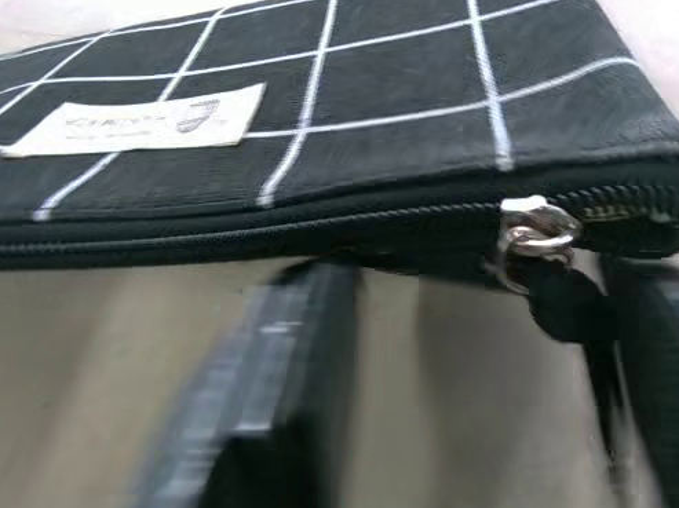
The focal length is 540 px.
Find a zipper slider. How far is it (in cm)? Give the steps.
Location: (539, 229)
Endpoints: (497, 241), (571, 249)
Size in the image = √((571 - 497)² + (249 - 241)²) = 74 px
True size ≈ 1.1 cm
Depth = focal length · true size / size in the image = 540 · 1.1 / 74 = 8.0 cm
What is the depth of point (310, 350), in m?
0.066
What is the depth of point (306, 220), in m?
0.089
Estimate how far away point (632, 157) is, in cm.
8.0
